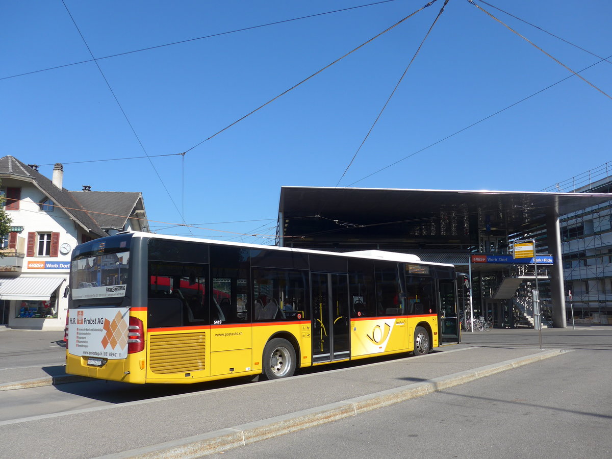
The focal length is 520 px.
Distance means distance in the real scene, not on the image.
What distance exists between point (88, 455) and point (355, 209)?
31.4 m

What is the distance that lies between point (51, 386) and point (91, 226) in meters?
27.8

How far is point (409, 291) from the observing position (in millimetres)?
14992

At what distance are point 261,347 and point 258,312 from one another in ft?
2.26

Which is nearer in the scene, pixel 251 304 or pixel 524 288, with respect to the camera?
pixel 251 304

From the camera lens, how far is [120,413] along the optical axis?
687cm

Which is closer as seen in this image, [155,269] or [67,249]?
[155,269]

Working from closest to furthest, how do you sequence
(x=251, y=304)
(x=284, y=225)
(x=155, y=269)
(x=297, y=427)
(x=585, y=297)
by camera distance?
(x=297, y=427), (x=155, y=269), (x=251, y=304), (x=284, y=225), (x=585, y=297)

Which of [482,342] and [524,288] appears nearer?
[482,342]

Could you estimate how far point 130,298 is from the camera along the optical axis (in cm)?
830

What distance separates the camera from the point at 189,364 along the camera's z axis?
8875 millimetres

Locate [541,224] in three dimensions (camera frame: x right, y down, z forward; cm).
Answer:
(1876, -39, 4166)

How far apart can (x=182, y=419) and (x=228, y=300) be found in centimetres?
345

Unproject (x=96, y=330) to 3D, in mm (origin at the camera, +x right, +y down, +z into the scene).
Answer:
(-3550, 1708, 8859)

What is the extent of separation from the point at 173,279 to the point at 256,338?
2.29 metres

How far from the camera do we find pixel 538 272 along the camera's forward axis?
40031 mm

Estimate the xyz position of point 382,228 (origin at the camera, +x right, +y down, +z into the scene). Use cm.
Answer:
(642, -11, 4372)

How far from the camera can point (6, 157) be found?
36.9m

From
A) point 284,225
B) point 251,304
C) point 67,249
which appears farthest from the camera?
point 284,225

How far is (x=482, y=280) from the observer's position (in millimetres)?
44156

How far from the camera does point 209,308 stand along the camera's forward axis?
9.39 meters

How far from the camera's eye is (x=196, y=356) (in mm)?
8992

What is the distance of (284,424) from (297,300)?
16.9 ft
